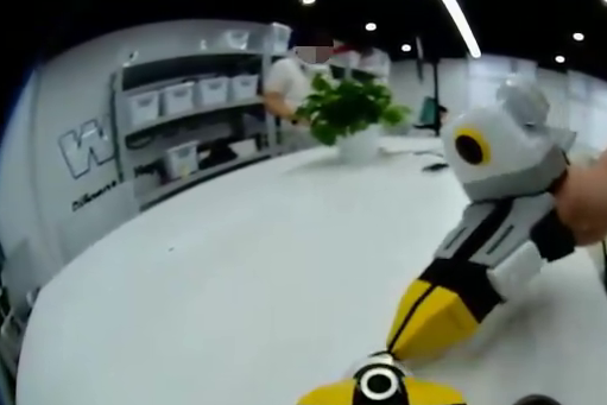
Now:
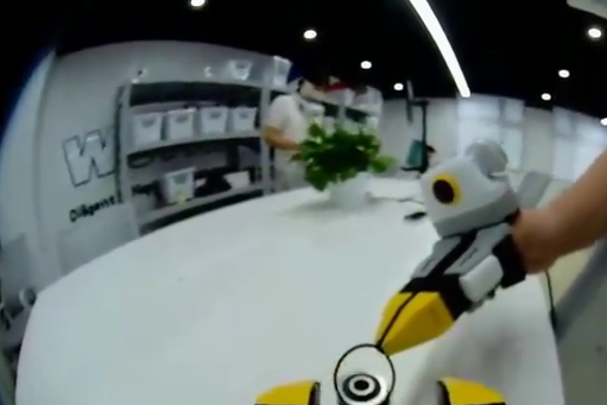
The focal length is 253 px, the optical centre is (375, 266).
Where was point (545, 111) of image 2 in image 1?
[559, 73]
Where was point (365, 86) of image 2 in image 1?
[371, 48]
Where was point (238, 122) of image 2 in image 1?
[239, 91]
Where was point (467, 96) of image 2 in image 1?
[478, 57]
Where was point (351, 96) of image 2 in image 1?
[356, 59]
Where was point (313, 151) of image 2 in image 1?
[318, 104]
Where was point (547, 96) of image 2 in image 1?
[560, 59]
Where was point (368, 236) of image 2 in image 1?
[385, 189]
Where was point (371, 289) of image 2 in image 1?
[392, 246]
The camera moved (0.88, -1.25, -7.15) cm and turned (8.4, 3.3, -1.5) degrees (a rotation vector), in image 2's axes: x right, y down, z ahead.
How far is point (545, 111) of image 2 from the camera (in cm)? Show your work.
Match in image 1: (559, 73)
Lens distortion: too large to triangulate
Depth ≈ 352.7 cm
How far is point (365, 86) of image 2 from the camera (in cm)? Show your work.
Match in image 1: (371, 48)
Lens distortion: too large to triangulate
Depth ≈ 376.2 cm
